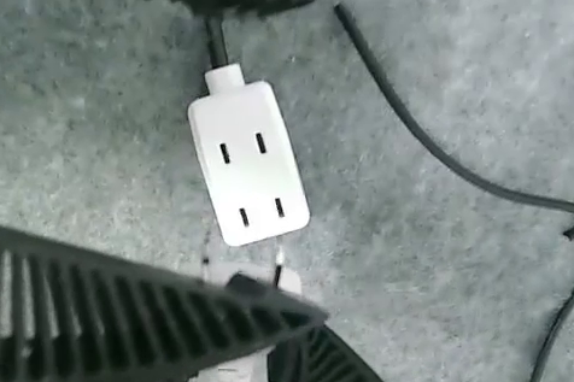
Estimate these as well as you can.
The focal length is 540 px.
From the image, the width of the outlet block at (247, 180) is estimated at 1 inch.
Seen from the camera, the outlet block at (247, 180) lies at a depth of 7 inches.
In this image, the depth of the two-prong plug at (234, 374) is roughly 5 inches.
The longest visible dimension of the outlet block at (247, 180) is 2 inches.
